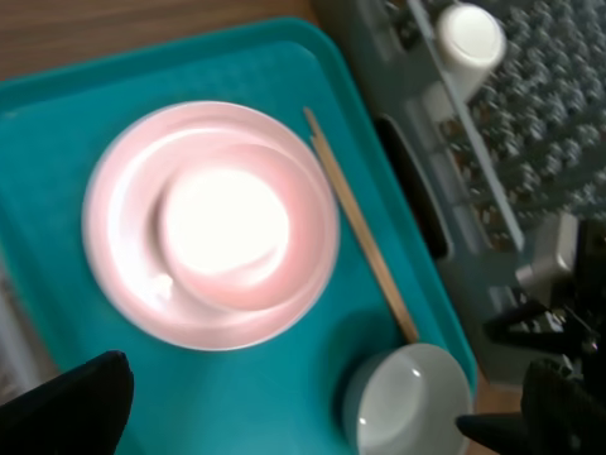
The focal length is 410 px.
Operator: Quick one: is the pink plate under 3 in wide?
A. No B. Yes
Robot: A
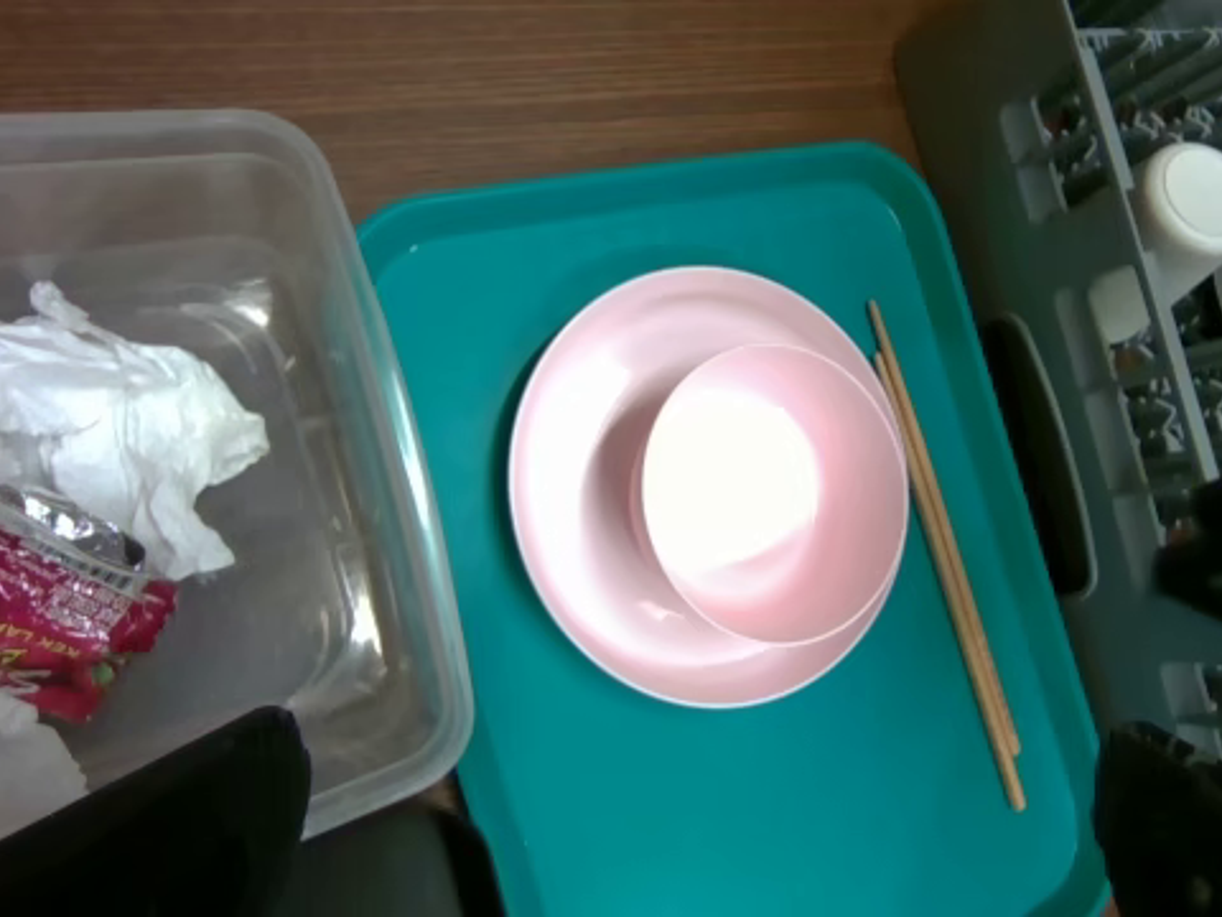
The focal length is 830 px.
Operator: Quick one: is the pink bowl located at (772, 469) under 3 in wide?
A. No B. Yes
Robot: A
